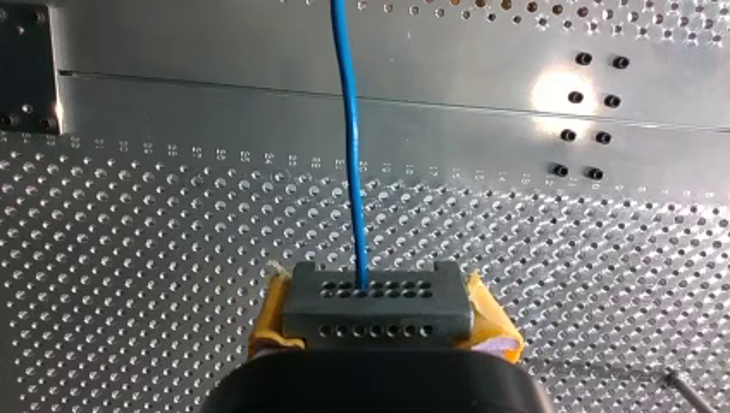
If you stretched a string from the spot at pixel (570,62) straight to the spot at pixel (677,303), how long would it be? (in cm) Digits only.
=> 24.7
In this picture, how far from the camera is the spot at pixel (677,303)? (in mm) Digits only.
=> 482
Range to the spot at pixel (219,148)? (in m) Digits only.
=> 0.435
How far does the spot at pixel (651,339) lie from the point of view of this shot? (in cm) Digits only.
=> 49.2
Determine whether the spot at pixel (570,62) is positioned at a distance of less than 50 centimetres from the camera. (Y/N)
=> Y.
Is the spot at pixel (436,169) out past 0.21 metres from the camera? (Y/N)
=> Y.
